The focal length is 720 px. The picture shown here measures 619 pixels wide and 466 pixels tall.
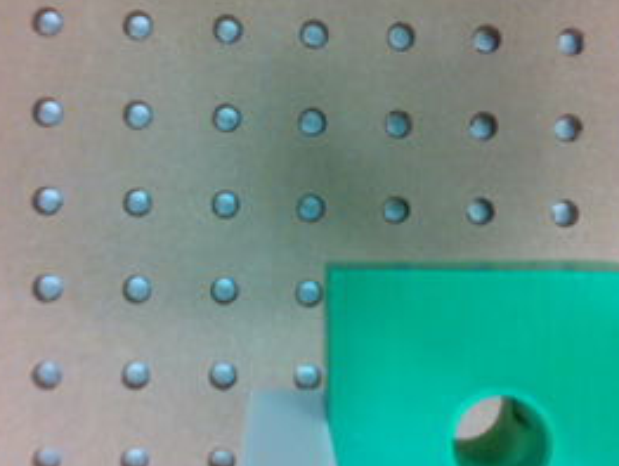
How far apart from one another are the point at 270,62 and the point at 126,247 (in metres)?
0.07

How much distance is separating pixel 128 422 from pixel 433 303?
0.13 m

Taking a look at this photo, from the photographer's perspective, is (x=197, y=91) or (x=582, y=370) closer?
(x=582, y=370)

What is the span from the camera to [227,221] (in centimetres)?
21.2

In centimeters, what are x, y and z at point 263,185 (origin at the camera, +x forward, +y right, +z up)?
(21.1, -1.3, 1.4)

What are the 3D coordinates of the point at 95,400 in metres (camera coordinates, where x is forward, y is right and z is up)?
(0.213, -0.062, -0.049)

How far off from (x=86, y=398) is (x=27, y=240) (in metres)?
0.05

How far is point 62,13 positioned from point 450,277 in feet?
0.47

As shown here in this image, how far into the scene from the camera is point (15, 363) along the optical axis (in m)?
0.21

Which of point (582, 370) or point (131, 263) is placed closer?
point (582, 370)

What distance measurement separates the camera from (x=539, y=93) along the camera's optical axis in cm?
21.4

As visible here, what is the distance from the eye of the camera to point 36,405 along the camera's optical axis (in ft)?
0.70

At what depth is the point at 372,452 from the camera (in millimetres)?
120

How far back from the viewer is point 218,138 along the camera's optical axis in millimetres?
210

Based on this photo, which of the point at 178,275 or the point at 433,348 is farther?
the point at 178,275

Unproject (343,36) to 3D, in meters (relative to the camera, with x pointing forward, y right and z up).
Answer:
(0.210, 0.010, 0.057)

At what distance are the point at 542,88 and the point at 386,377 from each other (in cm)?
12.8

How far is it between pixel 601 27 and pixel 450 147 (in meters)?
0.06

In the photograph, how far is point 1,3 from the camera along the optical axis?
205 millimetres

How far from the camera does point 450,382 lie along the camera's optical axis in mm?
120

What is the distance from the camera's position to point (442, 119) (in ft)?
0.70
